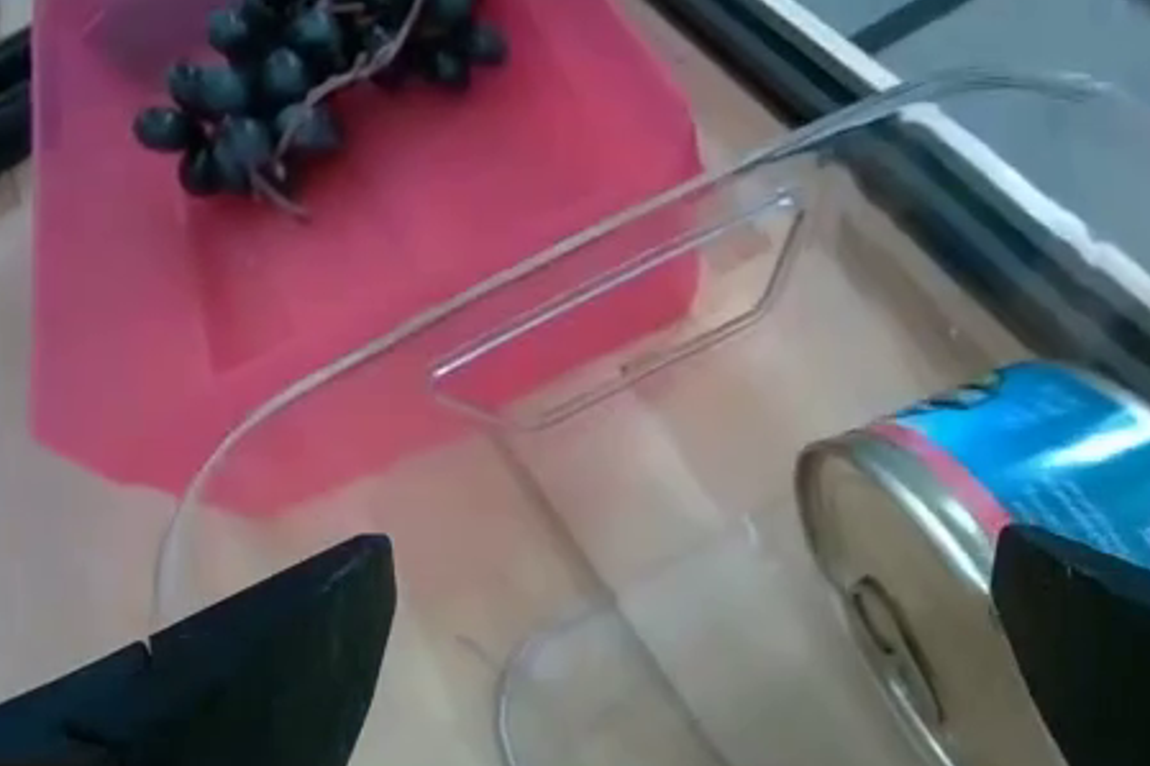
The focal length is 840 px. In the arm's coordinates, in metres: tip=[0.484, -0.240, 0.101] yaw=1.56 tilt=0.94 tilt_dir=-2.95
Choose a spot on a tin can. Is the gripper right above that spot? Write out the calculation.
Tin can: at (1036, 449)
Spot straight below the gripper: (799, 737)
Error right in the picture ≈ 0.048 m
Error up in the picture ≈ 0.025 m
Picture right, in the arm's axes = (cos(yaw), sin(yaw)) = (cos(1.56), sin(1.56)) = (0.011, 1.000)
Picture up, in the arm's axes = (-sin(yaw), cos(yaw)) = (-1.000, 0.011)
Move = error right × picture right + error up × picture up = 0.048 × (0.011, 1.000) + 0.025 × (-1.000, 0.011) = (-0.024, 0.048) m
Target = tip + move = (0.484, -0.240) + (-0.024, 0.048) = (0.460, -0.192) m
Length of the move = √((-0.024)² + 0.048²) = 0.054 m
Lined up (within 0.02 m)? 0.054 ≥ 0.02, so no
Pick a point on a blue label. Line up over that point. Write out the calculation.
Blue label: at (1082, 467)
Spot straight below the gripper: (799, 737)
Error right in the picture ≈ 0.053 m
Error up in the picture ≈ 0.020 m
Picture right, in the arm's axes = (cos(yaw), sin(yaw)) = (cos(1.56), sin(1.56)) = (0.011, 1.000)
Picture up, in the arm's axes = (-sin(yaw), cos(yaw)) = (-1.000, 0.011)
Move = error right × picture right + error up × picture up = 0.053 × (0.011, 1.000) + 0.020 × (-1.000, 0.011) = (-0.019, 0.053) m
Target = tip + move = (0.484, -0.240) + (-0.019, 0.053) = (0.465, -0.187) m
Length of the move = √((-0.019)² + 0.053²) = 0.056 m
Lined up to begin with (within 0.02 m)? 0.056 ≥ 0.02, so no
